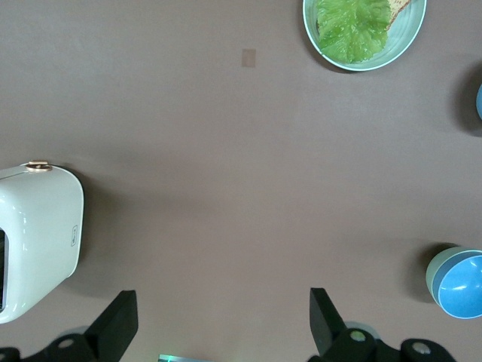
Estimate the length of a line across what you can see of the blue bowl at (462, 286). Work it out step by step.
True size ≈ 12.1 cm
Edge pixels: (457, 255), (457, 317)
Size in pixels = 317 - 255 = 62 px
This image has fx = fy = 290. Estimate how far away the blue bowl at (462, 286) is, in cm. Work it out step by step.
Depth = focal length · true size / size in pixels = 290 · 12.1 / 62 = 56.6 cm
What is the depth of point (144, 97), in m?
0.522
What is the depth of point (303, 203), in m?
0.565
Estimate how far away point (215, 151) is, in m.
0.543
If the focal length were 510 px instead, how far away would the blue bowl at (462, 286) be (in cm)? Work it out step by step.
Depth = focal length · true size / size in pixels = 510 · 12.1 / 62 = 99.5 cm
